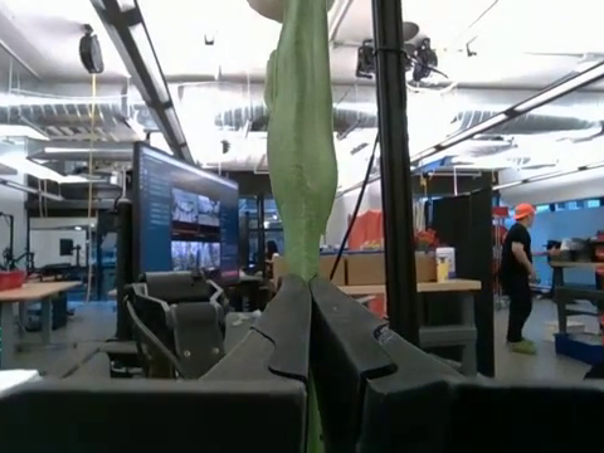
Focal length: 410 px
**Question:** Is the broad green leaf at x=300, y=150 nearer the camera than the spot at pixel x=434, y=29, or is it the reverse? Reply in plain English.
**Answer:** Of the broad green leaf at x=300, y=150 and the spot at pixel x=434, y=29, the camera is closer to the broad green leaf at x=300, y=150.

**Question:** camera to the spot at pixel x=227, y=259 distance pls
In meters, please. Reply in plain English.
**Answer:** The distance between the lens and the spot at pixel x=227, y=259 is 1.540 meters.

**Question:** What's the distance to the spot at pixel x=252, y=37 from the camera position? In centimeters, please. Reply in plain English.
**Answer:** The range from the camera to the spot at pixel x=252, y=37 is 353.9 centimeters.

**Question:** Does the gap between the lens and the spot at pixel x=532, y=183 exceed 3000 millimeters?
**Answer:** yes

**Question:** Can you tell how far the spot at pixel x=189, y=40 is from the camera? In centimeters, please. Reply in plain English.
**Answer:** The estimated depth of the spot at pixel x=189, y=40 from the camera is 347.2 centimeters.

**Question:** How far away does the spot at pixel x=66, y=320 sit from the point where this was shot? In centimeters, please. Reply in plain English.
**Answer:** Seen from the camera, the spot at pixel x=66, y=320 lies at a depth of 490.8 centimeters.

